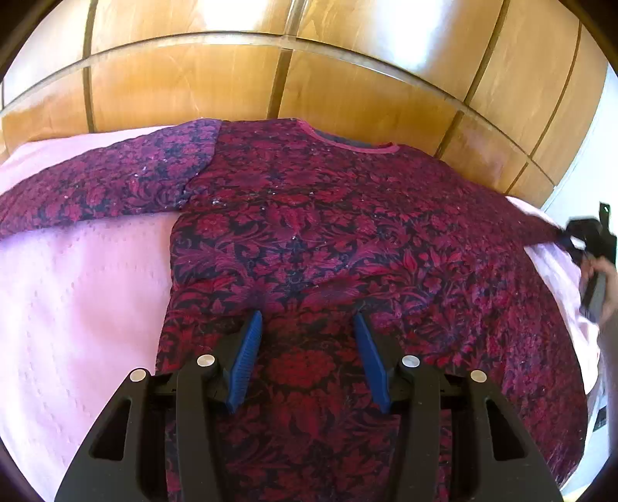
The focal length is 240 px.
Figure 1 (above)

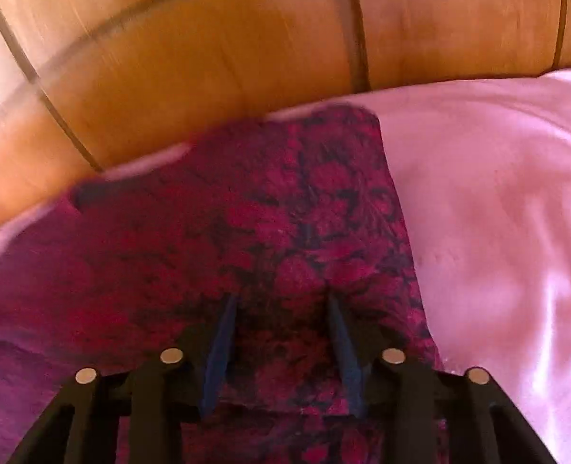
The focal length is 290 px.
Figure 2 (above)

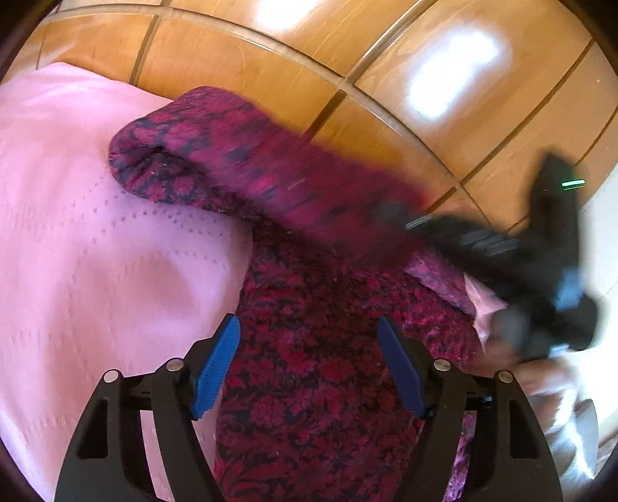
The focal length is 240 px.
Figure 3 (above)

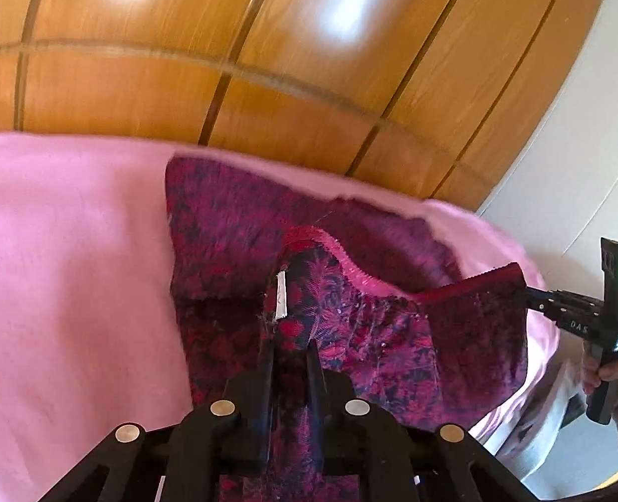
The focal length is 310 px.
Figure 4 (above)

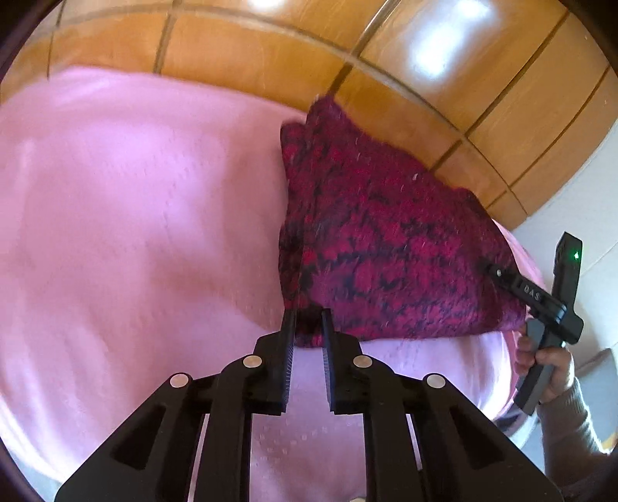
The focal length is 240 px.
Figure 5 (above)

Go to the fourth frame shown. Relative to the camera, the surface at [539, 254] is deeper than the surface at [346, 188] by thirty-three centimetres.
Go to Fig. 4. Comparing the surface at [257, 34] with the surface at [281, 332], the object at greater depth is the surface at [257, 34].
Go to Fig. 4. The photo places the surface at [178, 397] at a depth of eighteen centimetres.
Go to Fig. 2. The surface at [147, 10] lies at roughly twenty-two centimetres from the camera.
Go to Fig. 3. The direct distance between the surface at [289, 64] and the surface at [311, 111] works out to ten centimetres.
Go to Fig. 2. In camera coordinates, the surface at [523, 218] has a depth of twelve centimetres.
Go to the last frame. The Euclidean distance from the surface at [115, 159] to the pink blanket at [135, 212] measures eight centimetres.
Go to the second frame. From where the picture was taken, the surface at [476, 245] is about twelve centimetres away.
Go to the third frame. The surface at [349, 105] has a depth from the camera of thirty-six centimetres.
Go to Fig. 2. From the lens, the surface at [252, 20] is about twenty-five centimetres away.
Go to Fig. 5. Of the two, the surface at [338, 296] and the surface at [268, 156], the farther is the surface at [268, 156].
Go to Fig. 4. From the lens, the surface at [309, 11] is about forty-four centimetres away.
